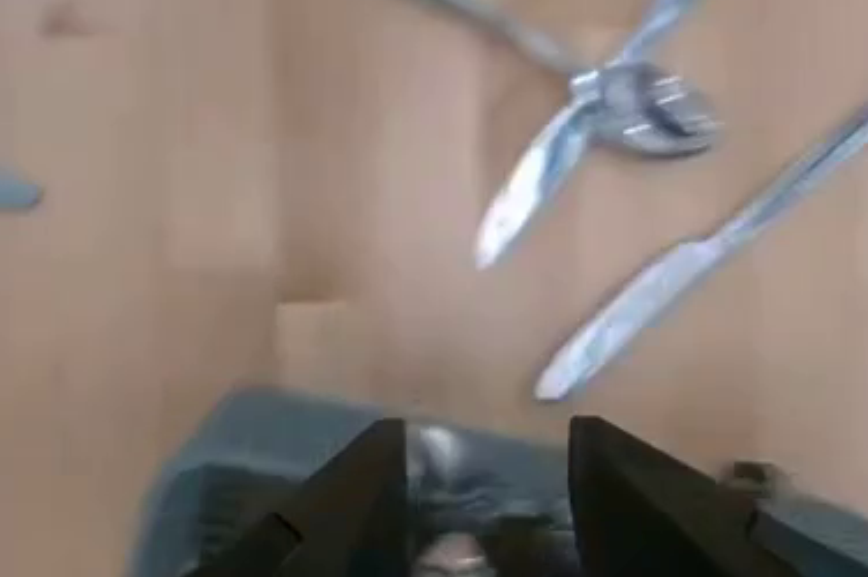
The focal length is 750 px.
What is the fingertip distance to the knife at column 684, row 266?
It measures 279 millimeters.

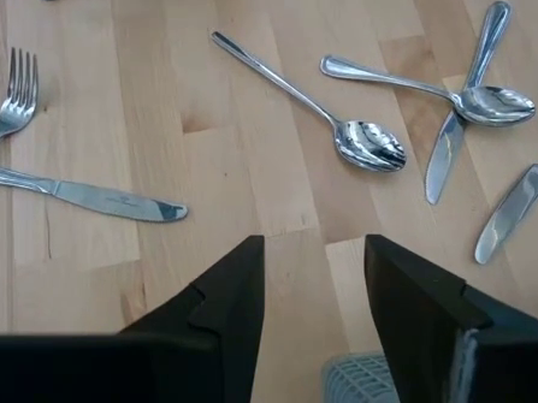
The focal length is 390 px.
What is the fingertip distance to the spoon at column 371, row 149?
It measures 210 millimeters.

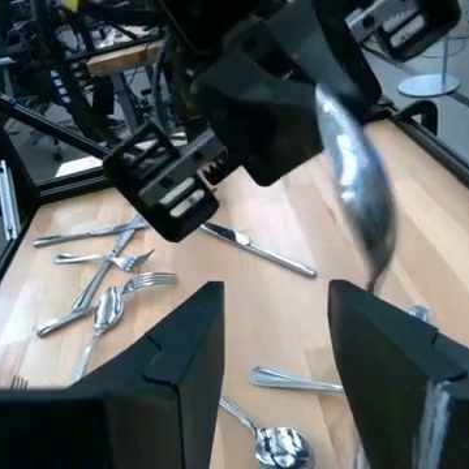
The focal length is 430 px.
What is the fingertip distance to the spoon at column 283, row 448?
It measures 281 millimeters.

